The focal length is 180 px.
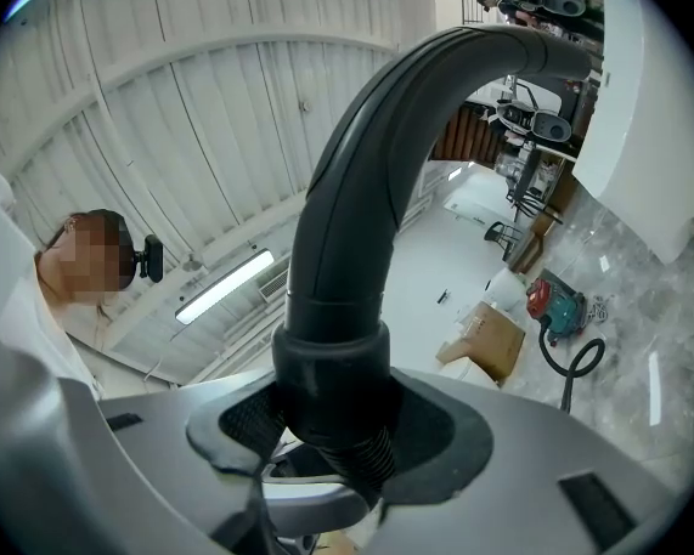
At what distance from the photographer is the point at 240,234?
1.669 meters

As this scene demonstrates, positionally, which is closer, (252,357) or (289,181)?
(289,181)

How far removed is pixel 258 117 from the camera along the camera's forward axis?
123.6 cm

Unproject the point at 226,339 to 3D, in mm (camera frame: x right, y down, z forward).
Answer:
(-1718, 898, 2266)

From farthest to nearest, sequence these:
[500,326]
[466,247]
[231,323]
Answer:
[466,247]
[231,323]
[500,326]

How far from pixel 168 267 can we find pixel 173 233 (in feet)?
1.204

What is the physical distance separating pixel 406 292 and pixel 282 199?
2377 millimetres

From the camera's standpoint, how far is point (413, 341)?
2539 mm

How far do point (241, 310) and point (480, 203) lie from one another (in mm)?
6669

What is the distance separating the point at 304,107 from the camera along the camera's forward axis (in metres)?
1.442

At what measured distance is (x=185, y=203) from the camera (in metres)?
1.214

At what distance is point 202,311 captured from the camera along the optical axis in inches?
61.87

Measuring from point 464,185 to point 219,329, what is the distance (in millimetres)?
7890

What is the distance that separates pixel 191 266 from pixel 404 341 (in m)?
2.691

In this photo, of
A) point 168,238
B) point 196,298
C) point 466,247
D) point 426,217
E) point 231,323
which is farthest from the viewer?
point 426,217

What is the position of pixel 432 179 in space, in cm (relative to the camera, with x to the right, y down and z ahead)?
(212.9, -243.0, 405.4)

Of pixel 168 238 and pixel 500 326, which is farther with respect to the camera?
pixel 500 326

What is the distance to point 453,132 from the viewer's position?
10.099 ft

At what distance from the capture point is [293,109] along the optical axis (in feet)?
4.594

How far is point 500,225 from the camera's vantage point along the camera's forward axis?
11.274 ft

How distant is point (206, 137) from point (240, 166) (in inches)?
16.12

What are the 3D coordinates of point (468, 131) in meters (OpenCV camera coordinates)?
(2.761, -3.239, 3.072)

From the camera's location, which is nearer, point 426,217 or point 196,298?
point 196,298
